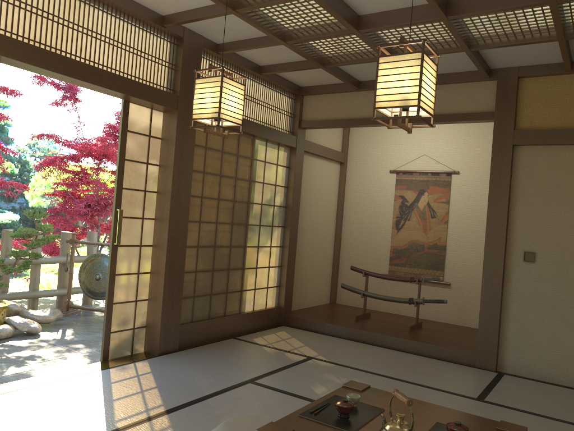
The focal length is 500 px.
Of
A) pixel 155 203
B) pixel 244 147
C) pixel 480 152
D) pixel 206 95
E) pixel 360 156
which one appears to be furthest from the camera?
pixel 360 156

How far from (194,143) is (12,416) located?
8.77 feet

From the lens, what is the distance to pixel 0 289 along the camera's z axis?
604 centimetres

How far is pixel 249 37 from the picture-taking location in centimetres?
467

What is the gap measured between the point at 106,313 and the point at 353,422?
2.60 m

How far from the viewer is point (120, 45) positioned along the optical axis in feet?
13.3

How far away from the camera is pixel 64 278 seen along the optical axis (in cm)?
672

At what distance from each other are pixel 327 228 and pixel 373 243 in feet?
2.25

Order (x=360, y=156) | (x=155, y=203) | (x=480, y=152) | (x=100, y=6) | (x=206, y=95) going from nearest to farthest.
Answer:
1. (x=206, y=95)
2. (x=100, y=6)
3. (x=155, y=203)
4. (x=480, y=152)
5. (x=360, y=156)

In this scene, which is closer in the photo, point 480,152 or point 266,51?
point 266,51

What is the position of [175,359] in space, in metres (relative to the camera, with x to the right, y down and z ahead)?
(-0.99, 1.28, 4.41)

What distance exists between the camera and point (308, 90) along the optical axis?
6.18 m

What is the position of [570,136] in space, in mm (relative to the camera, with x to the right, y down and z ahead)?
(2623, -734, 4602)

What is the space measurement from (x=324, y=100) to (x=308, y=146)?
2.13 ft

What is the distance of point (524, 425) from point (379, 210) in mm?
3944

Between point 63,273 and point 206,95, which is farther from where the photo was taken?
point 63,273

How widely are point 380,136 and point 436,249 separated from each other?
1802 millimetres

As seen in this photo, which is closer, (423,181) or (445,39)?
(445,39)

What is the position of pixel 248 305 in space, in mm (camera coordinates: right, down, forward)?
(-450, 1039, 5741)

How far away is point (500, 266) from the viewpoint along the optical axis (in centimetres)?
487

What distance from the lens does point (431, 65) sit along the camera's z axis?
7.59ft

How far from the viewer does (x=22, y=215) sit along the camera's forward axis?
9.61 m

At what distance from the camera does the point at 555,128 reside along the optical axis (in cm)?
474
